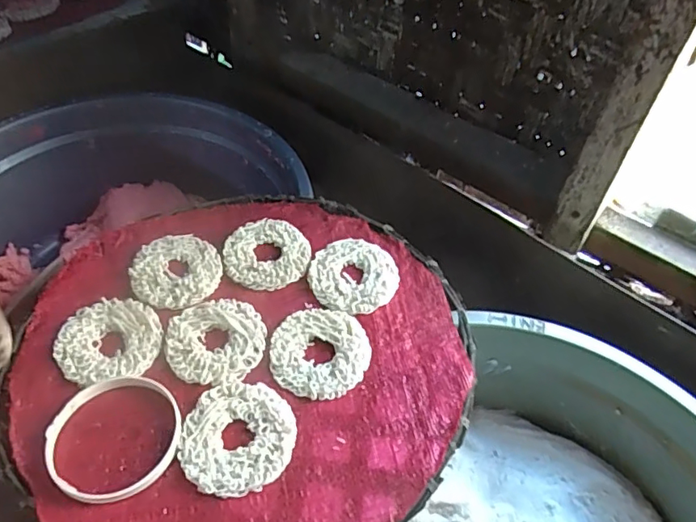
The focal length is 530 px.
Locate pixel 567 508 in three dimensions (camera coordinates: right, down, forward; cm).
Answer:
(19.0, 21.6, 47.0)

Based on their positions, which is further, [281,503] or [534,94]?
[534,94]

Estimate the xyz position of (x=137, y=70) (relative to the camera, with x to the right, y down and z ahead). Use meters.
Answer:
(-0.278, -0.252, 0.699)

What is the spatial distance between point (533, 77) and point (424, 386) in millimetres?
431

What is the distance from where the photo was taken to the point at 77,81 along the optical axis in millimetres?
656

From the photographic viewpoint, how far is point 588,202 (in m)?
0.564

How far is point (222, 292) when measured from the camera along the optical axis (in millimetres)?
466

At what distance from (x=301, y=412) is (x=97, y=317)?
0.188 meters

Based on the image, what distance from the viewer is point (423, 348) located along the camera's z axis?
43.2cm

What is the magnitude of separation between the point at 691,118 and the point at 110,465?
0.603 meters

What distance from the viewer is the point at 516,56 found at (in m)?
0.653

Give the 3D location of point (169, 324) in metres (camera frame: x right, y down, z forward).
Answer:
(-0.147, 0.052, 0.435)

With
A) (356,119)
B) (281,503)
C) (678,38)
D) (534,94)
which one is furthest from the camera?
(356,119)

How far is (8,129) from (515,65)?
61.2cm

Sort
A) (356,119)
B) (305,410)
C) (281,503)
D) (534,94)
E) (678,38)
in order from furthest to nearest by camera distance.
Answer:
1. (356,119)
2. (534,94)
3. (678,38)
4. (305,410)
5. (281,503)

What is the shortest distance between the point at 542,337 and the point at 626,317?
10.2 cm

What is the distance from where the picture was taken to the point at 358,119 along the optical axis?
2.514ft

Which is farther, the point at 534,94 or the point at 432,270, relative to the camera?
the point at 534,94

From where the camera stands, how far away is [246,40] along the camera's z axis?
0.804 meters

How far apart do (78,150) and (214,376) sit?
0.434 m

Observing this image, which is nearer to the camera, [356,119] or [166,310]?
[166,310]

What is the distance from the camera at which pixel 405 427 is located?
0.386 meters

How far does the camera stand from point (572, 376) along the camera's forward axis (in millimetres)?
480
